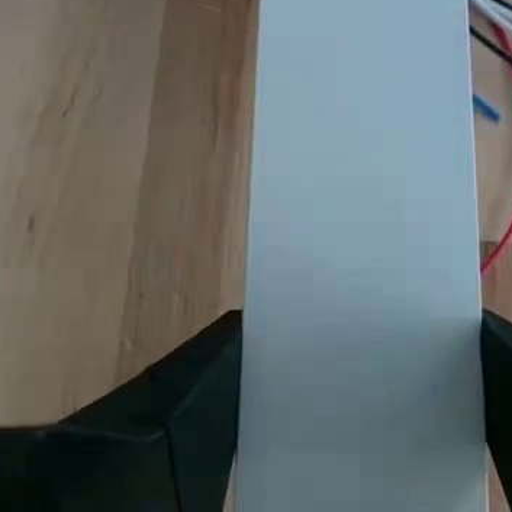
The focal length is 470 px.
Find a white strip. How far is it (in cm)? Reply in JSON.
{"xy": [363, 405], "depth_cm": 8.6}
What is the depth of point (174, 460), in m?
0.060
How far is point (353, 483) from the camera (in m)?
0.084
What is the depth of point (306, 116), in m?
0.099
